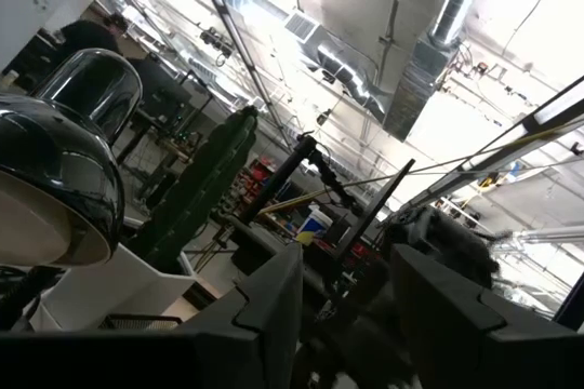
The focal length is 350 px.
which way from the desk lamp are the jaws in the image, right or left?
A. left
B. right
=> B.
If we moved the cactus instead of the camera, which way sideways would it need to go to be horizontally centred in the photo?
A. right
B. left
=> A.
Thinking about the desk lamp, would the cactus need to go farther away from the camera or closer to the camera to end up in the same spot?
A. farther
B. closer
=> B.
